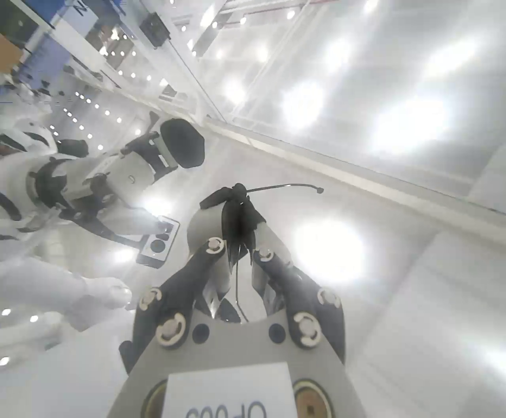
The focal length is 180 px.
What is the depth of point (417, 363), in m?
2.834
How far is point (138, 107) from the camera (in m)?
6.231
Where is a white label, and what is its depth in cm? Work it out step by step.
Location: (259, 391)
Edges: (166, 390), (292, 390)
Apparent size = 292 - 166 = 126 px
Actual size: about 3.6 cm
Distance from the camera = focal length * actual size / apparent size = 180 * 3.6 / 126 = 5.1 cm
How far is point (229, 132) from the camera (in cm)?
522.5
